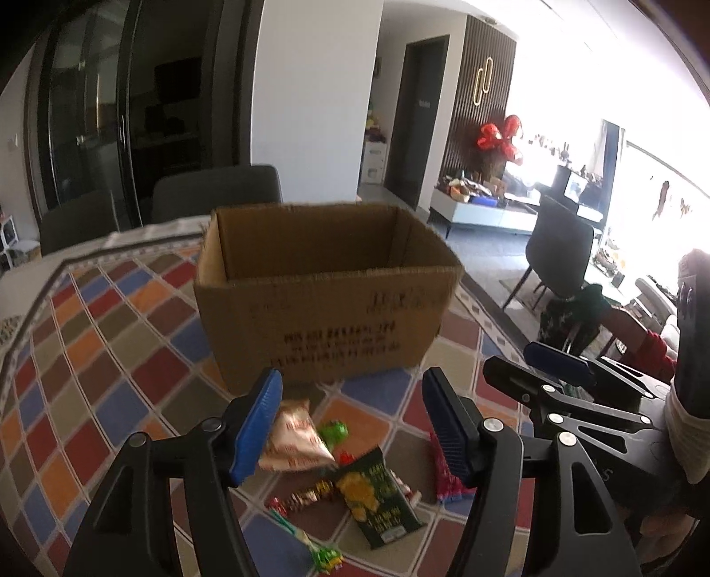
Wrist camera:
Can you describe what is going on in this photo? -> An open box stands on a table with a colourful diamond-patterned cover, and several small wrapped items lie in front of it. Black gripper jaws reach in from the bottom of the view. Behind the table there are chairs, a dark glass door and a bright living area.
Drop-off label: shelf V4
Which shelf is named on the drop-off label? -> Shelf V4
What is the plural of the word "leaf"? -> Leaves
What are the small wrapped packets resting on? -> They are resting on the patterned table.
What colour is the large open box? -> The large open box is brown.
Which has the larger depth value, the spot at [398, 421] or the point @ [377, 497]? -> spot at [398, 421]
